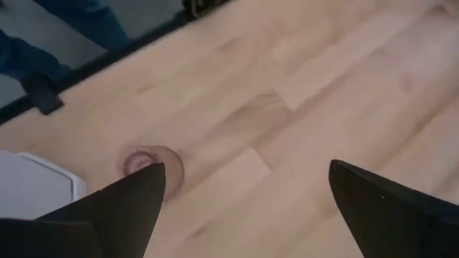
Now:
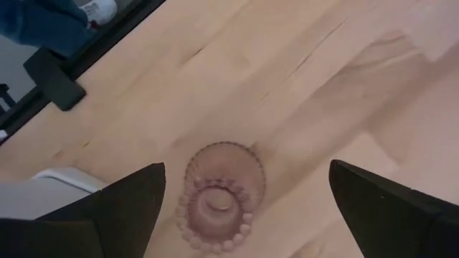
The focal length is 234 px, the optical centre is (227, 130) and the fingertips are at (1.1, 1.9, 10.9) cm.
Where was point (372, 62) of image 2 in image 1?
[257, 107]
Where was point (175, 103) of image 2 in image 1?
[129, 118]
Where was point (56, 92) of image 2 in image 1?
[40, 101]
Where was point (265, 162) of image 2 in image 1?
[186, 162]
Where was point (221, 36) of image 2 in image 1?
[167, 81]
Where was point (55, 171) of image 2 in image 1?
[30, 154]
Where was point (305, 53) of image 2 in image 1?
[218, 96]
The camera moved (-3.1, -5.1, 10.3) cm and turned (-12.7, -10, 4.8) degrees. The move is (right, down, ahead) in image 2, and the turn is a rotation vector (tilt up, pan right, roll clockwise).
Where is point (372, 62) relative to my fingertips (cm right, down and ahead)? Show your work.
Same point in image 1: (257, 107)
Lens distortion: small
Without the rotation = (257, 107) rotated by (12.7, 10, -4.8) degrees = (298, 46)
Parallax in x = 298 − 372 = -74 px
Pixels from centre = 298 − 227 = 71 px
Depth = (focal length × move right − pixels from centre × move ahead) / parallax = (234 × (-3.1) − 71 × 10.3) / (-74) = (-725.4 − 731.3) / (-74) = -1456.7 / (-74) = 19.7 cm
Right of the camera = (x − centre x) × depth / focal length = (372 − 227) × 19.7 / 234 = 12.2 cm
Down from the camera = (y − centre y) × depth / focal length = (62 − 130) × 19.7 / 234 = -5.7 cm
Offset = (right, down, depth) − fingertips = (12.2, -5.7, 19.7) − (1.1, 1.9, 10.9) = (11.1, -7.6, 8.8) cm
If I closed now, would that point be between the fingertips? no
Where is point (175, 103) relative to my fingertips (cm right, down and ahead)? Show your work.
Same point in image 1: (129, 118)
Lens distortion: small
Without the rotation = (129, 118) rotated by (12.7, 10, -4.8) degrees = (169, 73)
Parallax in y = 73 − 103 = -30 px
Pixels from centre = 73 − 130 = -57 px
Depth = (focal length × move down − pixels from centre × move ahead) / parallax = (234 × (-5.1) − (-57) × 10.3) / (-30) = (-1193.4 − (-587.1)) / (-30) = -606.3 / (-30) = 20.2 cm
Right of the camera = (x − centre x) × depth / focal length = (175 − 227) × 20.2 / 234 = -4.5 cm
Down from the camera = (y − centre y) × depth / focal length = (103 − 130) × 20.2 / 234 = -2.3 cm
Offset = (right, down, depth) − fingertips = (-4.5, -2.3, 20.2) − (1.1, 1.9, 10.9) = (-5.6, -4.2, 9.3) cm
If I closed now, would that point be between the fingertips? no
